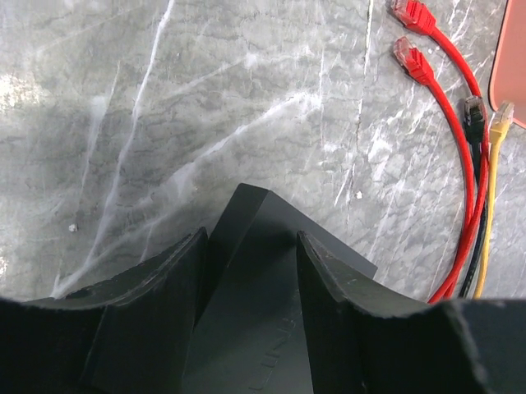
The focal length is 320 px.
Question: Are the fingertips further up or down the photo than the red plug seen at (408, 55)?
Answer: In the photo, the fingertips appear further down.

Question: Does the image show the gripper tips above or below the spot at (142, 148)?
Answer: In the image, the gripper tips are below the spot at (142, 148).

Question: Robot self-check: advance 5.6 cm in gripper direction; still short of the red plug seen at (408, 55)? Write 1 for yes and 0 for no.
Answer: 1

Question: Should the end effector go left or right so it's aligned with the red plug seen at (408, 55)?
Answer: I'd say right.

